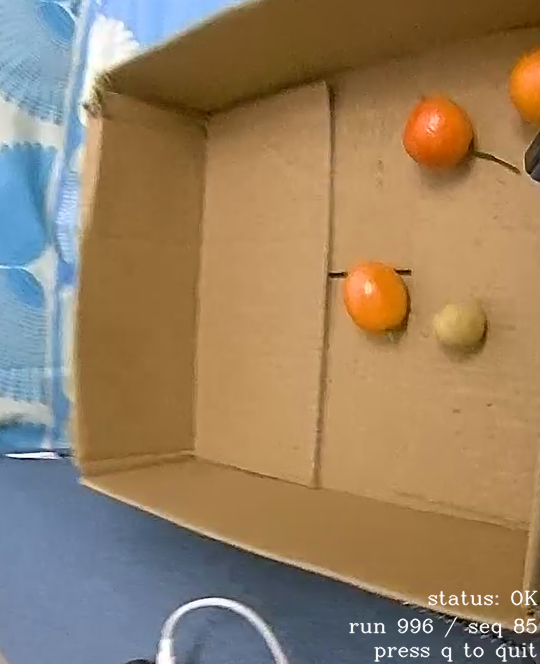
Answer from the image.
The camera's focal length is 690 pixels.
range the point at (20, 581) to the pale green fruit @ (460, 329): 403 mm.
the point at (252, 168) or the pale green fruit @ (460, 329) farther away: The point at (252, 168).
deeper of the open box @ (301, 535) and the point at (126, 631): The point at (126, 631).
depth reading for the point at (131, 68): 437 mm.
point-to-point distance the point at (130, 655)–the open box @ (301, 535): 146 mm.
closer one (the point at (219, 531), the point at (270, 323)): The point at (219, 531).
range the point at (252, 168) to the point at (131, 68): 113 mm.
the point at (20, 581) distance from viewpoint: 515 mm.
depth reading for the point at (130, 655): 385 mm.
